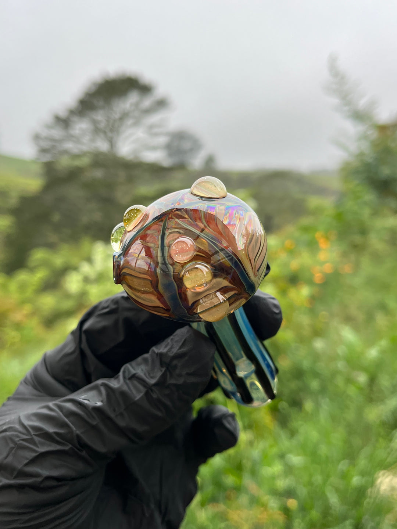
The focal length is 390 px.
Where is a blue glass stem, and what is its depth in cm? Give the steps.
Pixel: (241, 360)
Opposite edges: (221, 320), (263, 403)
Size in the image = √((263 - 221)² + (403 - 320)²) = 93 px
True size ≈ 4.1 cm
Depth = focal length · true size / size in the image = 390 · 4.1 / 93 = 17.2 cm
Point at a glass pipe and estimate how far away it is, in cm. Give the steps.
Pixel: (201, 276)
Opposite edges: (161, 198), (266, 401)
Size in the image = √((266 - 161)² + (401 - 198)²) = 229 px
True size ≈ 8.0 cm
Depth = focal length · true size / size in the image = 390 · 8.0 / 229 = 13.6 cm
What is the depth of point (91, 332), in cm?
18.6
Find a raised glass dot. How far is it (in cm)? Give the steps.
Pixel: (208, 187)
Opposite edges: (191, 187), (225, 189)
Size in the image = √((225 - 191)² + (189 - 187)²) = 34 px
True size ≈ 1.3 cm
Depth = focal length · true size / size in the image = 390 · 1.3 / 34 = 14.9 cm
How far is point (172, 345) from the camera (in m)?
0.158
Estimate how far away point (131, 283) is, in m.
0.135
